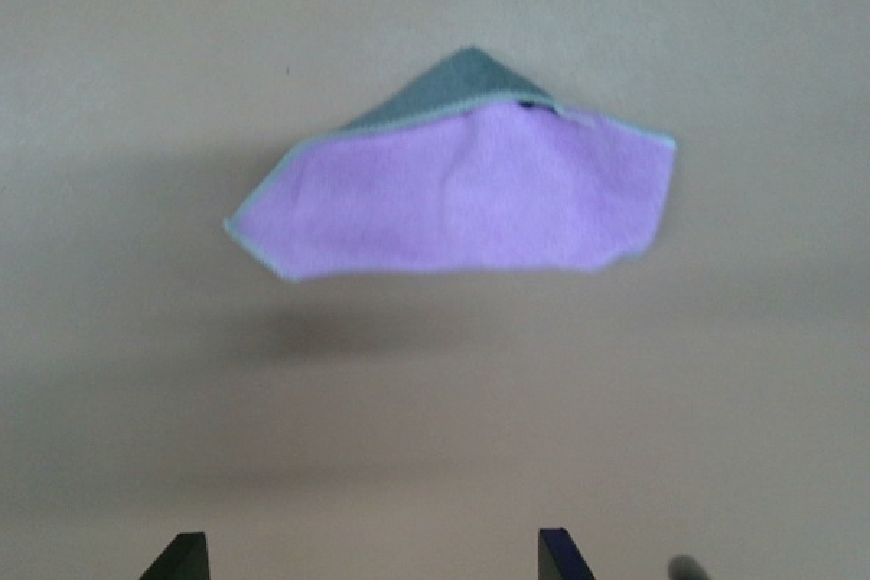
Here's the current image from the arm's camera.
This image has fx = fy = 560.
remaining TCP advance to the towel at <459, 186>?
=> Approximately 19.5cm.
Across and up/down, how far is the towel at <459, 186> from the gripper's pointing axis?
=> The gripper should go 4.2cm to the right and 12.8cm up.
